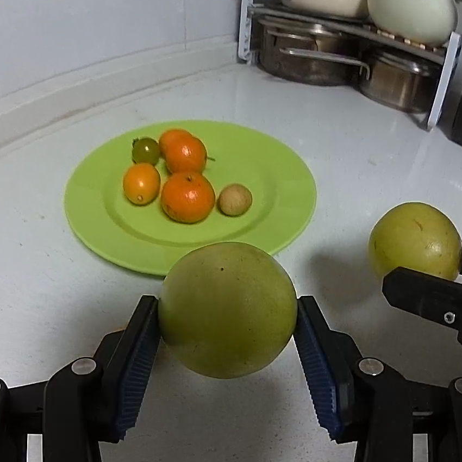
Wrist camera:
1. If the big green fruit @ [228, 308] and the smaller orange fruit @ [141, 185] were packed into a tray keeping their left-to-right order from the photo, which end would the smaller orange fruit @ [141, 185] go in, left or right?
left
2. Making a collage where they overlap and the real depth order is kept, which of the big green fruit @ [228, 308] or the small dark green fruit @ [145, 149] goes behind?
the small dark green fruit
3. Which piece, right or left, would the big green fruit @ [228, 308] land in if the picture were sliced top to bottom at a point between the small dark green fruit @ [145, 149] and the big green fruit @ [228, 308]?
right
4. An instruction says 'move ___ from the pale brown round fruit @ [235, 200] to reach the smaller orange fruit @ [141, 185]' in the camera's view. Which word would make it wrong, right or left?
right
